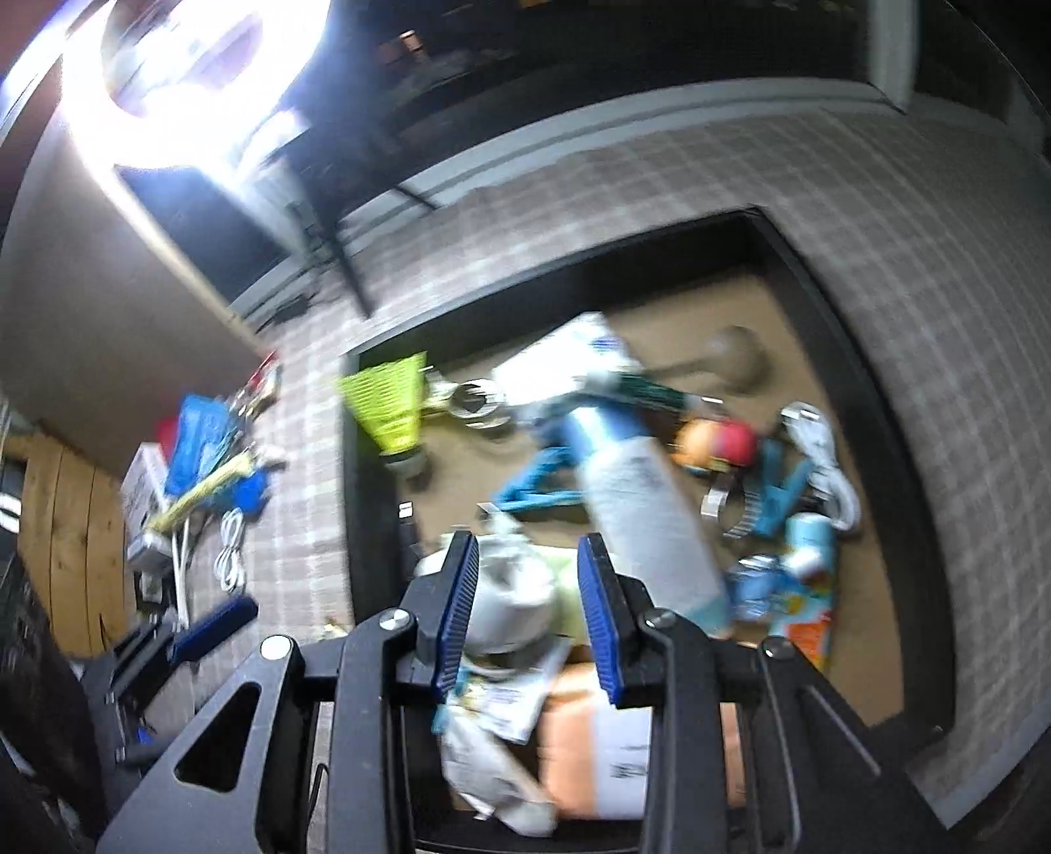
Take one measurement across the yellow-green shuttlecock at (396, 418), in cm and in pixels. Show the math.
True span ≈ 6.4 cm
Endpoints: (379, 364), (407, 451)
Apparent span = √((407 − 379)² + (451 − 364)²) = 91 px
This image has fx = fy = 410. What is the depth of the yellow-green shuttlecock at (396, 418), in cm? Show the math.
Distance = focal length × true span ÷ apparent span = 410 × 6.4 ÷ 91 = 28.8 cm
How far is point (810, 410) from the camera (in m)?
0.194
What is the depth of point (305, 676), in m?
0.061
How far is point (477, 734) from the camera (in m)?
0.176
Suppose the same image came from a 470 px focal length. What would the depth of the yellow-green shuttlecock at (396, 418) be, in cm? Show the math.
Distance = focal length × true span ÷ apparent span = 470 × 6.4 ÷ 91 = 33.1 cm
